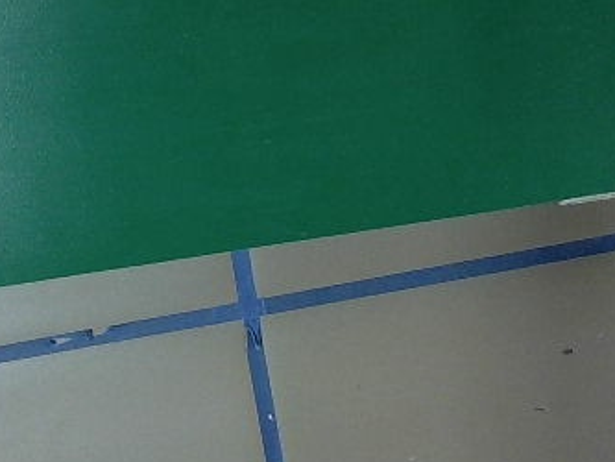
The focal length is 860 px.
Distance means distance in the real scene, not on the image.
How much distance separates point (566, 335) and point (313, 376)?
0.478 feet

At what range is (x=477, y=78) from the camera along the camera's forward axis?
0.37m

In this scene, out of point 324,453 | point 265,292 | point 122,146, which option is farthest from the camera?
point 324,453

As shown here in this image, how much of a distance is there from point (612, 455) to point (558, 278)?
4.86 inches

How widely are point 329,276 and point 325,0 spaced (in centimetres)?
16.4

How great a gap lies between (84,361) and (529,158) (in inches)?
10.14

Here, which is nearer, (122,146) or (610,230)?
(122,146)

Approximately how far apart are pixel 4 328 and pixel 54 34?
181 mm

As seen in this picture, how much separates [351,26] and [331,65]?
0.02m

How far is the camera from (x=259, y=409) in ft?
1.61

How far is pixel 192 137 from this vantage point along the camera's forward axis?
1.205 feet

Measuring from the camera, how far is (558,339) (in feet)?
1.64

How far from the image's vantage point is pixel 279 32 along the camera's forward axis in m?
0.36

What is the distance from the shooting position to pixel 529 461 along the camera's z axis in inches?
20.52

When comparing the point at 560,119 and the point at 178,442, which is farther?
the point at 178,442

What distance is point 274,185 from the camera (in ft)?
1.23

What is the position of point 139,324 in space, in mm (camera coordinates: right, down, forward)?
(-92, 51, 466)

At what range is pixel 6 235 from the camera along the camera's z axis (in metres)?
0.37

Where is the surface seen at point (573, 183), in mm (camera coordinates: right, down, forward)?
(117, -21, 391)

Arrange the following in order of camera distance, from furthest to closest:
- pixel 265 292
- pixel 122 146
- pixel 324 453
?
pixel 324 453 → pixel 265 292 → pixel 122 146

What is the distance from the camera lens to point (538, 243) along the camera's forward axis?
480 millimetres

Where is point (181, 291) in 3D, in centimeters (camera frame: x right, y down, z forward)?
(-6.8, 3.3, 46.3)

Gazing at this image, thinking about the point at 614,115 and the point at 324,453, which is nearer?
the point at 614,115
